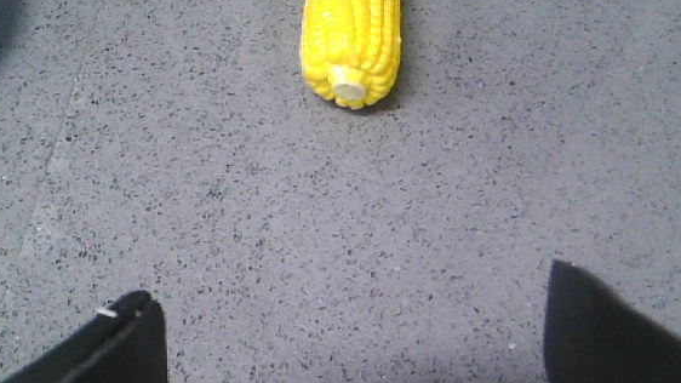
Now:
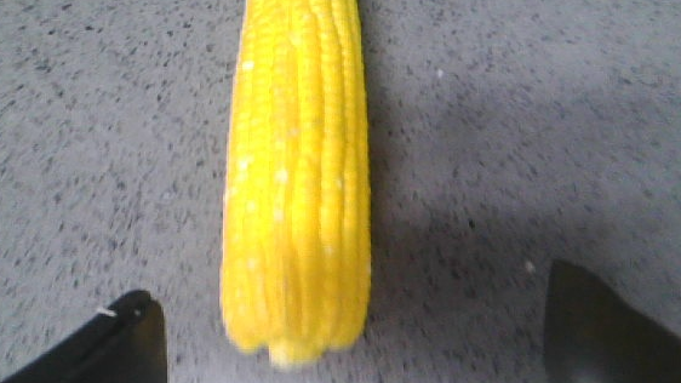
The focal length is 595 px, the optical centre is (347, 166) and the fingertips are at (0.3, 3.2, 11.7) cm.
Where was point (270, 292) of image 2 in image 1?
[337, 27]
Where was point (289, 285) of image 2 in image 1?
[350, 22]
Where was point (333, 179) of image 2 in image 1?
out of view
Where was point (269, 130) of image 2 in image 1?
out of view
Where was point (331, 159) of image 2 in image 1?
out of view
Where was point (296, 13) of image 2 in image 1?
out of view
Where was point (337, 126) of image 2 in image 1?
out of view
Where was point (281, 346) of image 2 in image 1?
[342, 66]
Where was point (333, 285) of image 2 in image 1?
[378, 30]
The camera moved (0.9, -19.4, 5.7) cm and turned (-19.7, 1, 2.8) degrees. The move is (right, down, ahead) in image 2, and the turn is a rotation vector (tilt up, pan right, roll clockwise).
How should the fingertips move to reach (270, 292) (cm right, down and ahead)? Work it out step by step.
Same point in image 1: (337, 27)
Lens distortion: small
With the camera's turn undone = (337, 27) rotated by (19.7, -1, -2.8) degrees = (311, -217)
Disparity in y = -217 - 292 = -509 px
Pixels from centre = -217 - 166 = -383 px
Depth = (focal length · move down - pixels from centre · move ahead) / disparity = (595 · (-19.4) - (-383) · 5.7) / (-509) = (-11543 - (-2183.1)) / (-509) = -9359.9 / (-509) = 18.4 cm
Right of the camera = (x - centre x) · depth / focal length = (270 - 347) · 18.4 / 595 = -2.4 cm
Down from the camera = (y - centre y) · depth / focal length = (292 - 166) · 18.4 / 595 = 3.9 cm
From the fingertips = (right, down, depth) - fingertips = (-2.4, 3.9, 18.4) - (0.3, 3.2, 11.7) = (-2.7, 0.7, 6.7) cm
Is that point where the fingertips would close? no
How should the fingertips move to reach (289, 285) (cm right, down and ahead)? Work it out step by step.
Same point in image 1: (350, 22)
Lens distortion: small
With the camera's turn undone = (350, 22) rotated by (19.7, -1, -2.8) degrees = (325, -225)
Disparity in y = -225 - 285 = -510 px
Pixels from centre = -225 - 166 = -391 px
Depth = (focal length · move down - pixels from centre · move ahead) / disparity = (595 · (-19.4) - (-391) · 5.7) / (-510) = (-11543 - (-2228.7)) / (-510) = -9314.3 / (-510) = 18.3 cm
Right of the camera = (x - centre x) · depth / focal length = (289 - 347) · 18.3 / 595 = -1.8 cm
Down from the camera = (y - centre y) · depth / focal length = (285 - 166) · 18.3 / 595 = 3.7 cm
From the fingertips = (right, down, depth) - fingertips = (-1.8, 3.7, 18.3) - (0.3, 3.2, 11.7) = (-2.1, 0.5, 6.6) cm
Is that point where the fingertips would close? no
